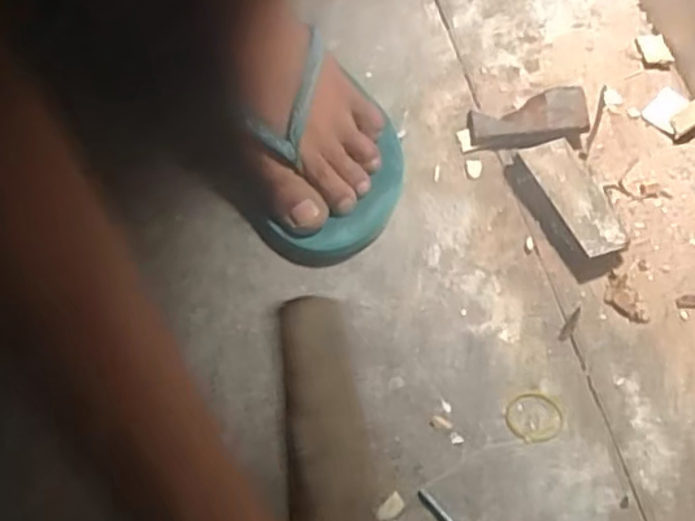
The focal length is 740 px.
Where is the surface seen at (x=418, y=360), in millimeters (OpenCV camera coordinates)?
(42, 57, 428)

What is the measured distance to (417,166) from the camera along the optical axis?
0.50 meters

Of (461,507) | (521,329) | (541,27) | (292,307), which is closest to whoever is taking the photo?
(292,307)

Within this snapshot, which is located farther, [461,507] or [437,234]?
[437,234]

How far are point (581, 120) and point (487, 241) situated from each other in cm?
10.9

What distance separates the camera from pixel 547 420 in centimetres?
40.9

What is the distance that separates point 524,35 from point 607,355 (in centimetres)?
26.4

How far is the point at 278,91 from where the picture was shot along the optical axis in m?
0.47

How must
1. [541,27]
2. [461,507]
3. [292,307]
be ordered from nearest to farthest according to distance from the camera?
1. [292,307]
2. [461,507]
3. [541,27]

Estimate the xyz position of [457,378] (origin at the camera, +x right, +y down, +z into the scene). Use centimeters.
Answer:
(6.4, 6.7, 42.2)

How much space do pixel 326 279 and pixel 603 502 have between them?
0.20 m

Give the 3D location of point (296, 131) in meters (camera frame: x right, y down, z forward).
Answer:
(-0.031, -0.081, 0.462)

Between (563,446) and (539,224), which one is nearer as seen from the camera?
(563,446)

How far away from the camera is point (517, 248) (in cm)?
46.3

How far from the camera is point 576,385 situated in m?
0.42

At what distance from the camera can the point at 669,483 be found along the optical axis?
1.286 feet

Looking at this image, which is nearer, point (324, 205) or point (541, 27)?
point (324, 205)

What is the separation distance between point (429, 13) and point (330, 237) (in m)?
0.23

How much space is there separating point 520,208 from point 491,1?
199 mm

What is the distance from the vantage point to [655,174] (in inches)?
19.18

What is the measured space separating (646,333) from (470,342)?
0.347 feet

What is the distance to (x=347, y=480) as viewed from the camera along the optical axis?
11.71 inches

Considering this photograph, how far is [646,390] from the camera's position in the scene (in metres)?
0.42
